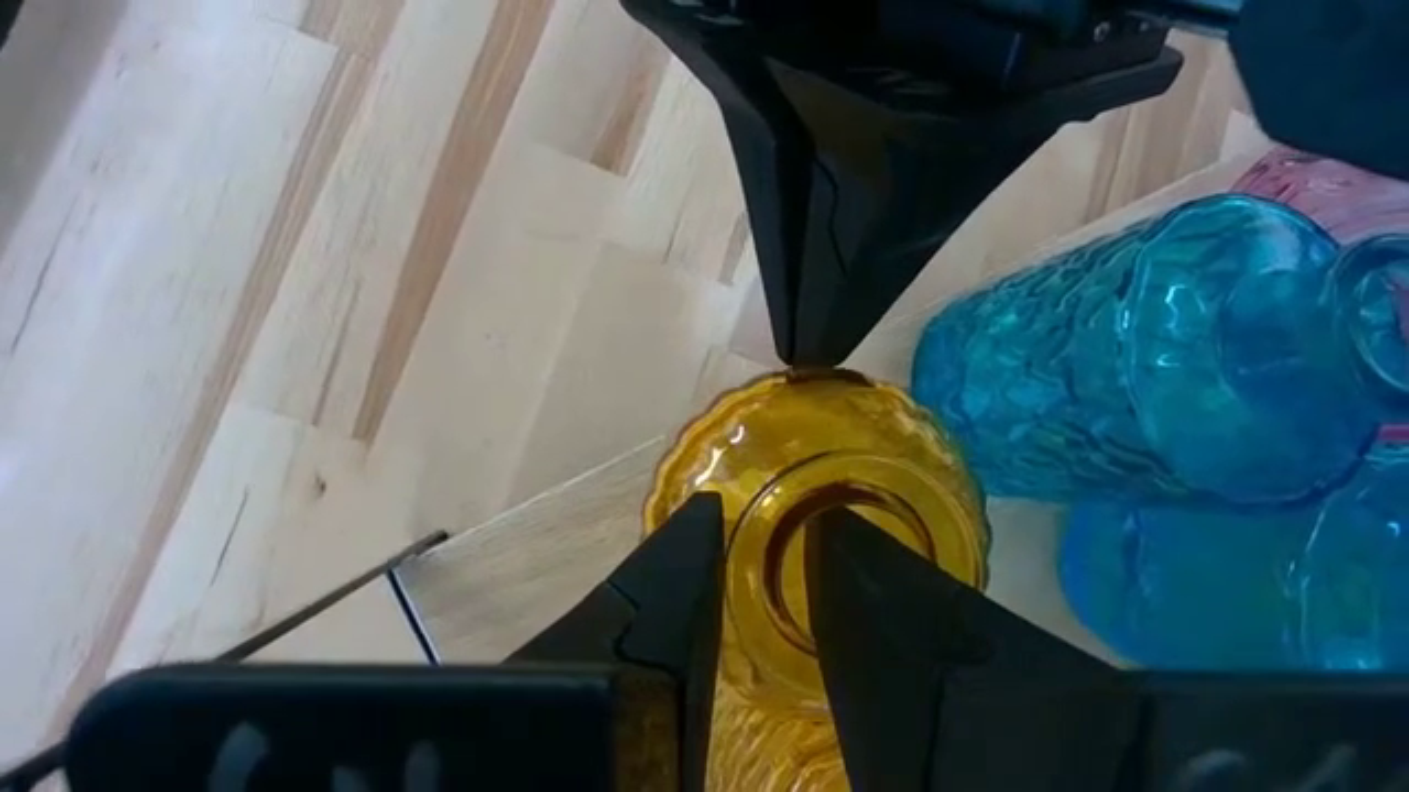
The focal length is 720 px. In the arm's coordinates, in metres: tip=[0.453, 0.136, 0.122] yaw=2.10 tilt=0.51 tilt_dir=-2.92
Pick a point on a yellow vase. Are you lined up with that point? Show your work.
Yellow vase: at (815, 441)
Spot straight below the gripper: (775, 526)
Error right in the picture ≈ 0.007 m
Error up in the picture ≈ 0.013 m
Picture right, in the arm's axes = (cos(yaw), sin(yaw)) = (cos(2.10), sin(2.10)) = (-0.505, 0.863)
Picture up, in the arm's axes = (-sin(yaw), cos(yaw)) = (-0.863, -0.505)
Move = error right × picture right + error up × picture up = 0.007 × (-0.505, 0.863) + 0.013 × (-0.863, -0.505) = (-0.015, -0.001) m
Target = tip + move = (0.453, 0.136) + (-0.015, -0.001) = (0.438, 0.135) m
Distance to move = √((-0.015)² + (-0.001)²) = 0.015 m
Lined up (within 0.02 m)? 0.015 < 0.02, so yes
